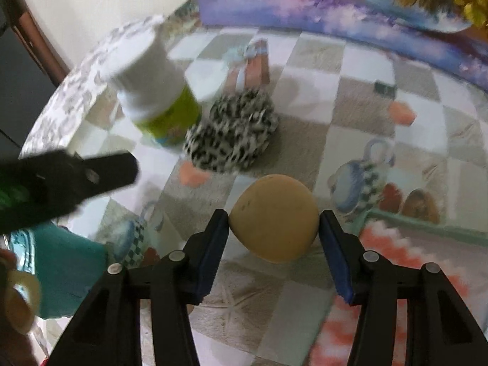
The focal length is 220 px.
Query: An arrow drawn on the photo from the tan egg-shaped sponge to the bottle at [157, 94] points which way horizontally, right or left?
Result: left
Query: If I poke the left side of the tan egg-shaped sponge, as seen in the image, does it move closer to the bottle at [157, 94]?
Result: no
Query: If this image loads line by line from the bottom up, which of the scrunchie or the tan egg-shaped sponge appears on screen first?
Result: the tan egg-shaped sponge
